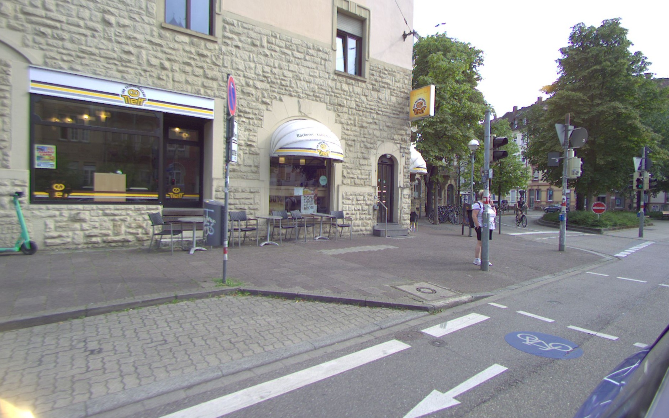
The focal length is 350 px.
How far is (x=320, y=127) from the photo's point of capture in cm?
987

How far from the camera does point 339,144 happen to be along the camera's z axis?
1015 centimetres

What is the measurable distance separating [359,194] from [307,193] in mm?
1826

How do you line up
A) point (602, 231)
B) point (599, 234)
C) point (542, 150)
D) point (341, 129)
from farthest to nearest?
point (542, 150)
point (602, 231)
point (599, 234)
point (341, 129)

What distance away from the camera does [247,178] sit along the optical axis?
377 inches

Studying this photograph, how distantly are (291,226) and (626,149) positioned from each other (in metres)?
24.2

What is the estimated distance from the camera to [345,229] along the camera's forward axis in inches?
453

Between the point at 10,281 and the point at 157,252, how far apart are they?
266cm

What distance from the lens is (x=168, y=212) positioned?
27.7 ft

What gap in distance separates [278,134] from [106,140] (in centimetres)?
689

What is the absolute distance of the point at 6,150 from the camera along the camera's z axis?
675 cm

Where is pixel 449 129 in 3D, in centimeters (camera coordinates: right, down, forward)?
(576, -386, 1775)

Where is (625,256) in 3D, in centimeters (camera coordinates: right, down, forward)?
(822, 130, 1008)

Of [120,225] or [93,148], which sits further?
[93,148]

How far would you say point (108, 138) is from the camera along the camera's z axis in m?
12.2

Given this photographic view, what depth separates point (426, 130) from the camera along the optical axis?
17806mm

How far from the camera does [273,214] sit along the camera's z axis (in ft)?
32.3

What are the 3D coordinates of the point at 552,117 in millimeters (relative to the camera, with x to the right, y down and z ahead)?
(15304, -6196, 24877)

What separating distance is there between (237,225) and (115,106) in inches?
148

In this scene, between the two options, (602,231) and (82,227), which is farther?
(602,231)

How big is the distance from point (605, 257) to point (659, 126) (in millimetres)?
23546

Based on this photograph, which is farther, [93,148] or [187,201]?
[93,148]

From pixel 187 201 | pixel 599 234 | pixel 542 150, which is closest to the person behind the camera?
pixel 187 201
